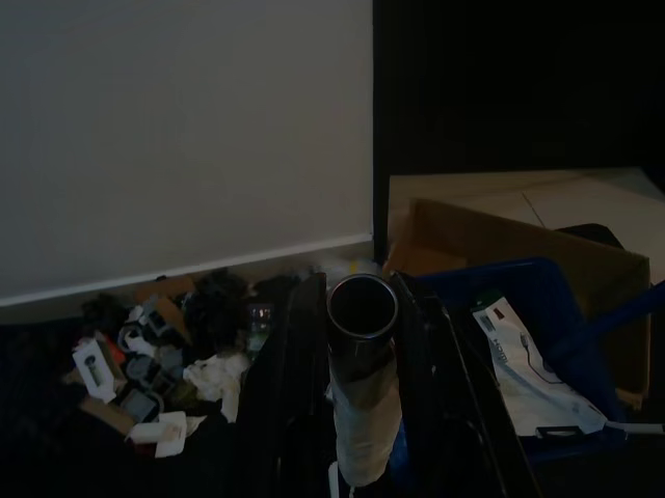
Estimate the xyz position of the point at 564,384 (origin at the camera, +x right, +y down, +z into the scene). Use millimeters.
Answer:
(240, 140, 425)

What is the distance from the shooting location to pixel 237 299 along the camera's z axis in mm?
589

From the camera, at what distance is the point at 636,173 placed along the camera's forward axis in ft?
2.73

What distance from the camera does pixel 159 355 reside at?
564mm

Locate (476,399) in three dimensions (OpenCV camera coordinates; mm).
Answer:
(23, 24, 66)

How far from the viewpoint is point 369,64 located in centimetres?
43.6

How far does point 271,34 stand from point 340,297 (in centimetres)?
37.2

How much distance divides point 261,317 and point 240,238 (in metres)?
0.12

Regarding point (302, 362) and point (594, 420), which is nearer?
point (302, 362)

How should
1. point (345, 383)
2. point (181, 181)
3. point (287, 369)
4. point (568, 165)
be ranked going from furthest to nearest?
point (568, 165), point (181, 181), point (345, 383), point (287, 369)

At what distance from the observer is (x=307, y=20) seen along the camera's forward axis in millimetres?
390

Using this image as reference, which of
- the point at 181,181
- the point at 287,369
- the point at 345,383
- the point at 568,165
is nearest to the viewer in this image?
the point at 287,369

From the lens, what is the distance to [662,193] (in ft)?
2.64

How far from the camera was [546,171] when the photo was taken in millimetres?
832

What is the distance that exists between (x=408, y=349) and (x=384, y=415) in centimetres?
4.1

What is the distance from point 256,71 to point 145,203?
21.7 cm

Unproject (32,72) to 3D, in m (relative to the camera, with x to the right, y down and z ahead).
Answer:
(-0.274, -0.162, 0.374)

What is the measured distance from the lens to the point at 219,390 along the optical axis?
527 millimetres

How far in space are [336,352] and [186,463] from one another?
0.50 metres

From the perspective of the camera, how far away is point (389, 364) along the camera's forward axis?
9.6 centimetres

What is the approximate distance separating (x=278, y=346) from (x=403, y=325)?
26 mm

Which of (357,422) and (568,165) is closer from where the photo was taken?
(357,422)
